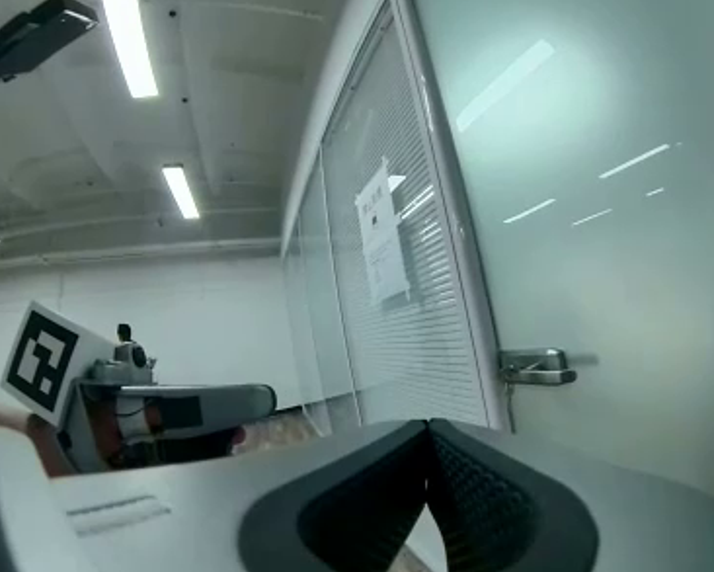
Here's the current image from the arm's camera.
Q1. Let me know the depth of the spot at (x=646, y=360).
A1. Around 29.6 cm.

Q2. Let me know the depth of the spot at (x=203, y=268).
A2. Around 450.3 cm.

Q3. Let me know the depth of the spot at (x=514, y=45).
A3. Around 44.5 cm.

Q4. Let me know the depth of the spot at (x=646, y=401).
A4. Around 29.6 cm.

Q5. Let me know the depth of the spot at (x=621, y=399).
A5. Around 33.7 cm.

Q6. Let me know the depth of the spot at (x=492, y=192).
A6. Around 57.7 cm.

